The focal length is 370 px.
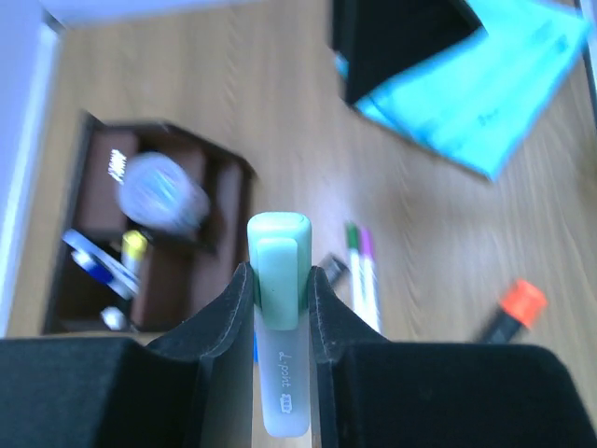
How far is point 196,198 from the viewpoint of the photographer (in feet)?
1.073

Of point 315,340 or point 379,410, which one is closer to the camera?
point 379,410

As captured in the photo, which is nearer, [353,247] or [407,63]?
[407,63]

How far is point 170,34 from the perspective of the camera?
0.522 metres

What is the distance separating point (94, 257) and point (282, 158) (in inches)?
9.13

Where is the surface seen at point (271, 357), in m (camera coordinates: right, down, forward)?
(-0.012, 0.054, 0.151)

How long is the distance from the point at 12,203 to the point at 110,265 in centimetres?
32.7

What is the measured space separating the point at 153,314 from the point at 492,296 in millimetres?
324

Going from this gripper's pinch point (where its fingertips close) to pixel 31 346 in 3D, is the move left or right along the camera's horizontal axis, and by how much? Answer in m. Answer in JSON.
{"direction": "left", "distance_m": 0.019}

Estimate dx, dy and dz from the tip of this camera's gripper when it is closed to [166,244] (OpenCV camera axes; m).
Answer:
(-0.112, -0.005, 0.171)

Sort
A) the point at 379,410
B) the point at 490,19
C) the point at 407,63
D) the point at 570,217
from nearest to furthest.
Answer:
1. the point at 379,410
2. the point at 407,63
3. the point at 570,217
4. the point at 490,19

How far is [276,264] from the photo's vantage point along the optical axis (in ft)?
0.421

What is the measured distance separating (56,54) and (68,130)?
0.141 meters

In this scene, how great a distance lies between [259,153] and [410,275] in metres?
0.229

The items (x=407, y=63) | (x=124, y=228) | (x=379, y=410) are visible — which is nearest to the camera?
(x=379, y=410)

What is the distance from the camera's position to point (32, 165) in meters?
0.526

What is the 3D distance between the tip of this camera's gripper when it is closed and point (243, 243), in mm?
283

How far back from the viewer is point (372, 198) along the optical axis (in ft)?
1.345

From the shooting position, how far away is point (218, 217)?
0.392 m

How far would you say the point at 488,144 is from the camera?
38.3cm

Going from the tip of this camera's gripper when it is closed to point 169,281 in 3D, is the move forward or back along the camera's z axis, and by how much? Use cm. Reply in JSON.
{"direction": "forward", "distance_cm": 19.0}

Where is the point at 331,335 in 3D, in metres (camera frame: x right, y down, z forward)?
(0.007, 0.023, 0.079)

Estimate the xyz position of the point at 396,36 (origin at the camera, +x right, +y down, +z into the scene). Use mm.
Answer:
(47, -94, 179)

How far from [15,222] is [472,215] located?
59.6 centimetres

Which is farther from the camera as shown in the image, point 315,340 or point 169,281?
point 169,281

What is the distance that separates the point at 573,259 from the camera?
356 millimetres

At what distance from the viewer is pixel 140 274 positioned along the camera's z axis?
307mm
